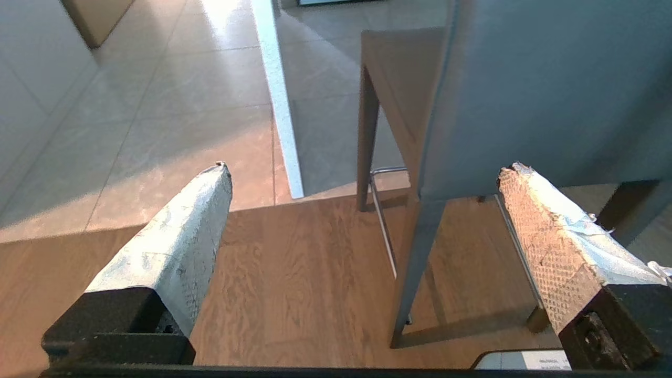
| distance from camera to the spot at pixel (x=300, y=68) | 169.6 centimetres |
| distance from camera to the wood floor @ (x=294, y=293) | 91.1 centimetres |
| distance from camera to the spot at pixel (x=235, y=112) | 146.5 centimetres |
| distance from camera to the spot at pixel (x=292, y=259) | 98.0 centimetres |
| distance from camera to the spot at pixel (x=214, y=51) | 184.1 centimetres |
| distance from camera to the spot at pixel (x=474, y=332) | 83.2 centimetres |
